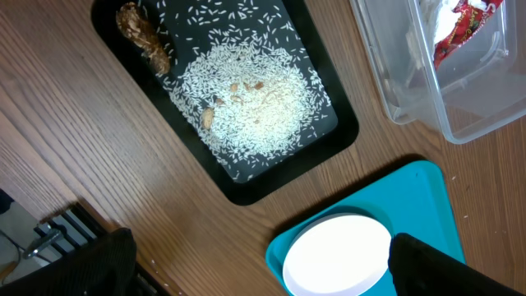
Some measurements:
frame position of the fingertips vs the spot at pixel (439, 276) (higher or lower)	higher
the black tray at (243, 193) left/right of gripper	left
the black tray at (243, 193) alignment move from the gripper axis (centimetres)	left 3 and down 14
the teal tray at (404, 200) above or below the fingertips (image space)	above
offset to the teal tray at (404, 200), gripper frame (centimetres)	right 23, down 19 and forward 28
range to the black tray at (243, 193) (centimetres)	36
